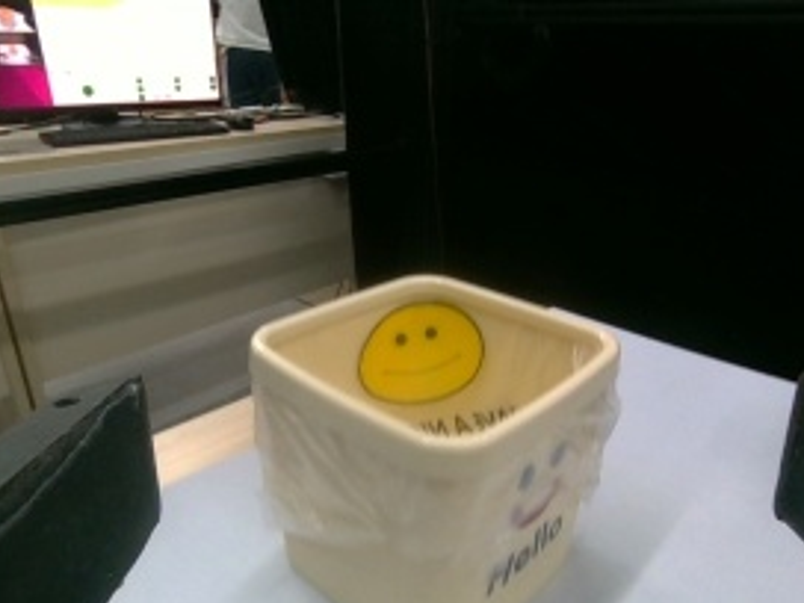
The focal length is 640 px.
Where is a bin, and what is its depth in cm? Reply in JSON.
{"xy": [435, 385], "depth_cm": 43.4}
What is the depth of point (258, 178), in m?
1.274
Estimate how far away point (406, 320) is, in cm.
42.7
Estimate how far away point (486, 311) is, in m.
0.409
